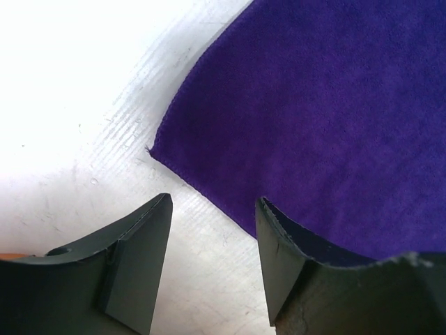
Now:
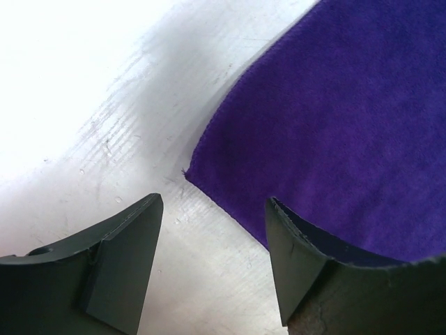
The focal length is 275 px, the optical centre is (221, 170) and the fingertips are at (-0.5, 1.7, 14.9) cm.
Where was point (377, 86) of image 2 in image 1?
[333, 63]
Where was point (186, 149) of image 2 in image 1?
[151, 129]
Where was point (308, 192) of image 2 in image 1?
[275, 169]
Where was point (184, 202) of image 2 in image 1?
[157, 182]
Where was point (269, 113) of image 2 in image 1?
[229, 93]
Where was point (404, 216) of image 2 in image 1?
[373, 190]
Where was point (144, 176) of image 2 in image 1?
[117, 158]
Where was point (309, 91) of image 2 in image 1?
[267, 70]
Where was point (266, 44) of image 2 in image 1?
[222, 27]
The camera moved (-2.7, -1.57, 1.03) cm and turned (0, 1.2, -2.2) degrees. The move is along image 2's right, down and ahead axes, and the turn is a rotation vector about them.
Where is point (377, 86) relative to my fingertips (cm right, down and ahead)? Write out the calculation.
Match in image 1: (333, 63)
Lens distortion: small
Corrected for the turn = (333, 63) rotated by (0, -1.2, 2.2) degrees = (330, 68)
Shift in x = 330 − 377 = -47 px
Pixels from centre = 330 − 221 = 109 px
Depth = (focal length × move right − pixels from centre × move ahead) ÷ shift = (275 × (-2.7) − 109 × 1.03) ÷ (-47) = (-742.5 − 112.27) ÷ (-47) = -854.77 ÷ (-47) = 18.2 cm
Right of the camera ≈ 10.5 cm
Down from the camera ≈ -5.6 cm
From the fingertips = (right, down, depth) − fingertips = (10.5, -5.6, 18.2) − (-0.5, 1.7, 14.9) = (11.0, -7.3, 3.3) cm
Between the fingers? no
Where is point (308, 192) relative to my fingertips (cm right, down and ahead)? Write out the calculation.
Match in image 1: (275, 169)
Lens distortion: small
Corrected for the turn = (275, 169) rotated by (0, -1.2, 2.2) degrees = (269, 171)
Shift in x = 269 − 308 = -39 px
Pixels from centre = 269 − 221 = 48 px
Depth = (focal length × move right − pixels from centre × move ahead) ÷ shift = (275 × (-2.7) − 48 × 1.03) ÷ (-39) = (-742.5 − 49.44) ÷ (-39) = -791.94 ÷ (-39) = 20.3 cm
Right of the camera = (x − centre x) × depth ÷ focal length = (308 − 221) × 20.3 ÷ 275 = 6.4 cm
Down from the camera = (y − centre y) × depth ÷ focal length = (192 − 170) × 20.3 ÷ 275 = 1.6 cm
From the fingertips = (right, down, depth) − fingertips = (6.4, 1.6, 20.3) − (-0.5, 1.7, 14.9) = (6.9, -0.1, 5.4) cm
Between the fingers? no
